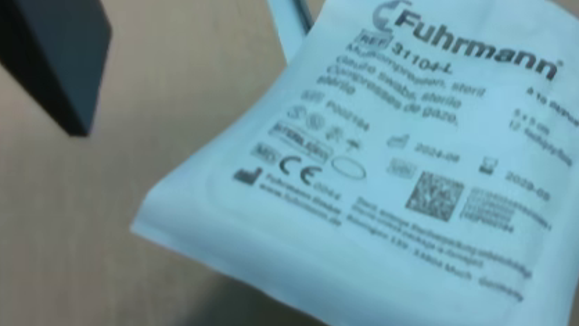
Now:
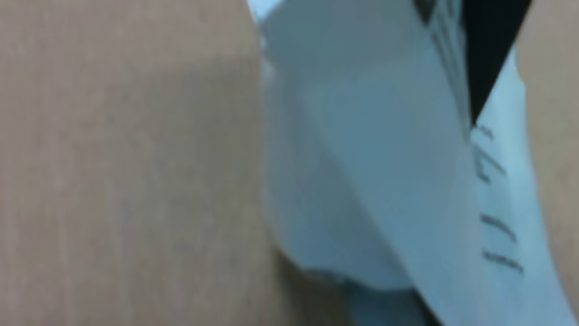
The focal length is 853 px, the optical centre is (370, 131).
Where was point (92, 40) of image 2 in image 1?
hidden
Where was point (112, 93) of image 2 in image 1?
hidden
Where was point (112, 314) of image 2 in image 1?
out of view
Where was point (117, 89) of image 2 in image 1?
hidden
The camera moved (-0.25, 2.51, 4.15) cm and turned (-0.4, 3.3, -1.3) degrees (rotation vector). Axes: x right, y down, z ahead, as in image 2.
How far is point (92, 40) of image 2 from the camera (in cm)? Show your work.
Match in image 1: hidden, so can't triangulate
Depth ≈ 14.0 cm
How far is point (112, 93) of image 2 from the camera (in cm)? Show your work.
Match in image 1: hidden, so can't triangulate
Depth ≈ 13.3 cm
